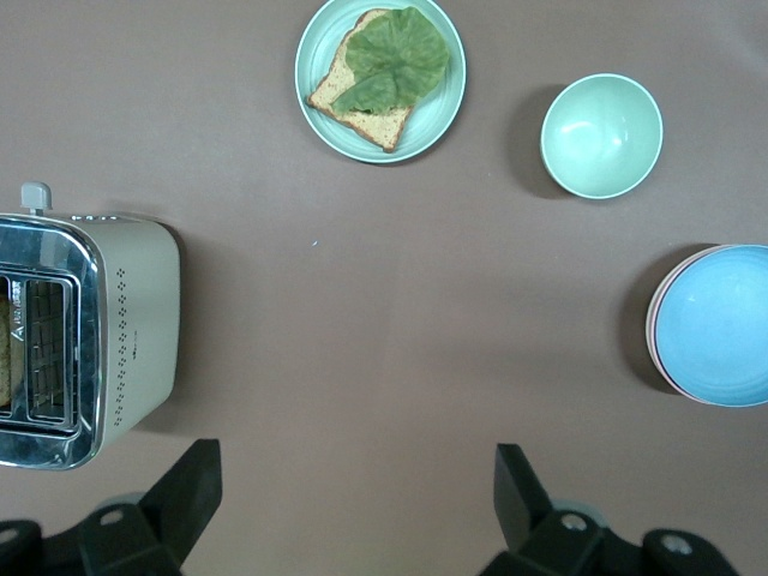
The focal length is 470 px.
Q1. Exercise: find the lateral displacement from the fingertips to the toaster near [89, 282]. Round it.
A1. 11 inches left

Q2. Still short of the toaster after the jaws advance 20 inches straight ahead?
A2. No

Q3. wrist camera: gripper needs up or down to point at the toaster?
A3. Up

